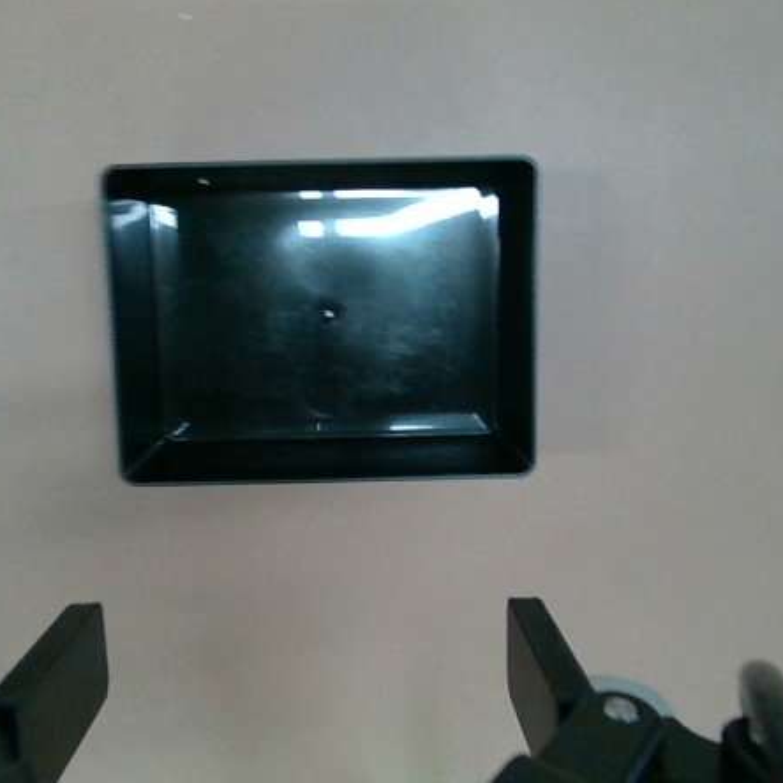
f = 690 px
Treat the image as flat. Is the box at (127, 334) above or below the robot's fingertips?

above

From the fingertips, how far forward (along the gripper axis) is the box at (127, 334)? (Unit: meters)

0.385

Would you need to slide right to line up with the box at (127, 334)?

nope

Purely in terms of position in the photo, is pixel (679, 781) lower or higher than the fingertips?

lower

